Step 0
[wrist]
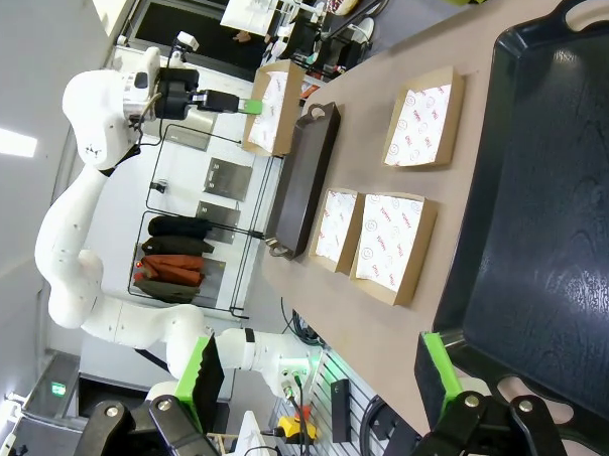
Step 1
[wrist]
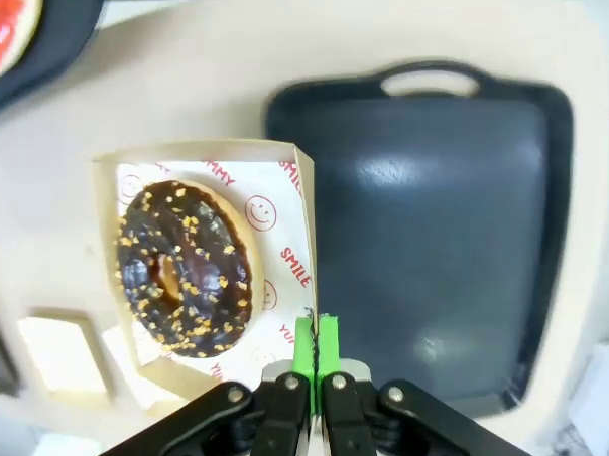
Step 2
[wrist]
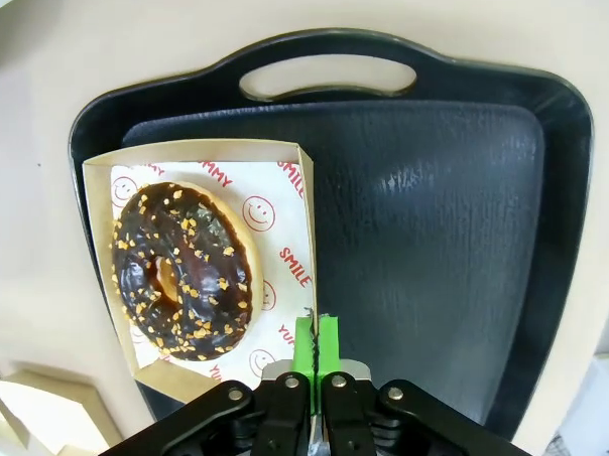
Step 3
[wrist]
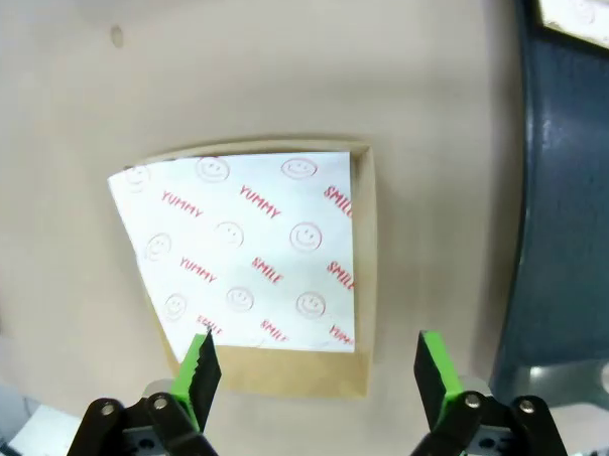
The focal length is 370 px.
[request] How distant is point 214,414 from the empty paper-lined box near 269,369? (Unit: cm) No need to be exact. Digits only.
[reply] 9
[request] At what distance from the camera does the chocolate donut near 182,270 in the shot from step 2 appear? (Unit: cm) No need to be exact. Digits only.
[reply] 17
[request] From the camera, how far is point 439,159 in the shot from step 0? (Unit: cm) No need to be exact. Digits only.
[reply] 45
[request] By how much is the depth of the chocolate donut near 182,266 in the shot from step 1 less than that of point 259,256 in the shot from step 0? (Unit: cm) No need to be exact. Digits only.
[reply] 408
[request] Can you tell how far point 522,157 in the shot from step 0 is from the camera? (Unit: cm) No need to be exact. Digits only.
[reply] 33
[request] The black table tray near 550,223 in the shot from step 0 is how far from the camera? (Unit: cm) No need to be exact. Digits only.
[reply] 29
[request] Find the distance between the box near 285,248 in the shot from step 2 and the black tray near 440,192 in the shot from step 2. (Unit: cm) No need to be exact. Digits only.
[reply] 9
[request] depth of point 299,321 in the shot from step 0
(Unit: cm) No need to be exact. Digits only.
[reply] 100
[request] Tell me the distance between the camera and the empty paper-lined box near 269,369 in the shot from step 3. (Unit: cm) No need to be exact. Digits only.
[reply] 23
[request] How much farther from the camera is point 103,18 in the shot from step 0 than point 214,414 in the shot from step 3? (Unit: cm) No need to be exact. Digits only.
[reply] 262
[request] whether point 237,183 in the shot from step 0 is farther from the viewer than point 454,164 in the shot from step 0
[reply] Yes
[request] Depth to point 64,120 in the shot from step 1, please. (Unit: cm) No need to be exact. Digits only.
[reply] 32
